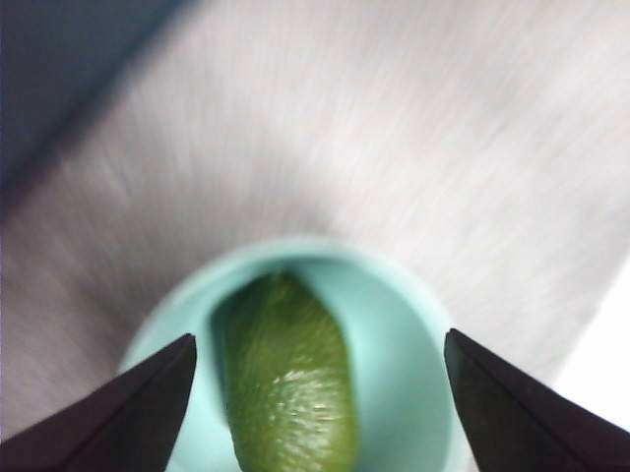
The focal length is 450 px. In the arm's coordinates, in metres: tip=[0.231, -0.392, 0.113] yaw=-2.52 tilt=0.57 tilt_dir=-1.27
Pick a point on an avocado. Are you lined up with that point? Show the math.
Avocado: pixel (290, 394)
Where the gripper would land: (303, 337)
Gap right in the picture ≈ -0.005 m
Gap up in the picture ≈ -0.020 m
Picture right, in the arm's axes = (cos(yaw), sin(yaw)) = (cos(-2.52), sin(-2.52)) = (-0.813, -0.582)
Picture up, in the arm's axes = (-sin(yaw), cos(yaw)) = (0.582, -0.813)
Move = gap right * picture right + gap up * picture up = -0.005 * (-0.813, -0.582) + (-0.020) * (0.582, -0.813) = (-0.008, 0.019) m
Goal = tip + move = (0.231, -0.392) + (-0.008, 0.019) = (0.223, -0.373) m
Length of the move = sqrt((-0.008)^2 + 0.019^2) = 0.021 m
Lined up (within 0.02 m)? 0.021 >= 0.02, so no
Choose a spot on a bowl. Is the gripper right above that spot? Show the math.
Bowl: pixel (394, 325)
Where the gripper would land: (303, 337)
Gap right in the picture ≈ 0.039 m
Gap up in the picture ≈ 0.003 m
Picture right, in the arm's axes = (cos(yaw), sin(yaw)) = (cos(-2.52), sin(-2.52)) = (-0.813, -0.582)
Picture up, in the arm's axes = (-sin(yaw), cos(yaw)) = (0.582, -0.813)
Move = gap right * picture right + gap up * picture up = 0.039 * (-0.813, -0.582) + 0.003 * (0.582, -0.813) = (-0.030, -0.025) m
Goal = tip + move = (0.231, -0.392) + (-0.030, -0.025) = (0.201, -0.417) m
Length of the move = sqrt((-0.030)^2 + (-0.025)^2) = 0.039 m
Lined up (within 0.02 m)? 0.039 >= 0.02, so no
